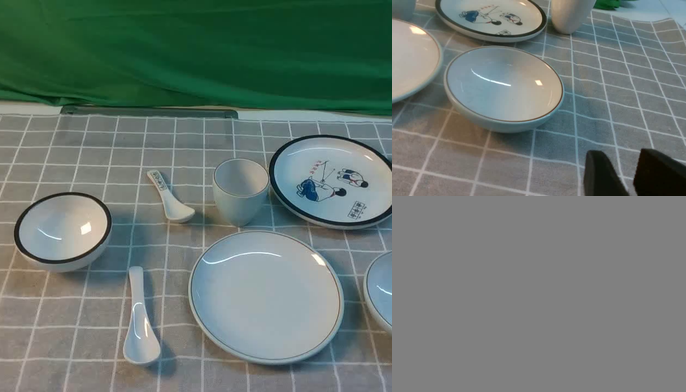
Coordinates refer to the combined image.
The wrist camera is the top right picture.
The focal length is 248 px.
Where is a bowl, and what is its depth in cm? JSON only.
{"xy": [504, 87], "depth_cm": 31.5}
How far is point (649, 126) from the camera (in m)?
0.332
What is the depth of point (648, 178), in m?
0.104
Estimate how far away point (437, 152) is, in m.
0.242
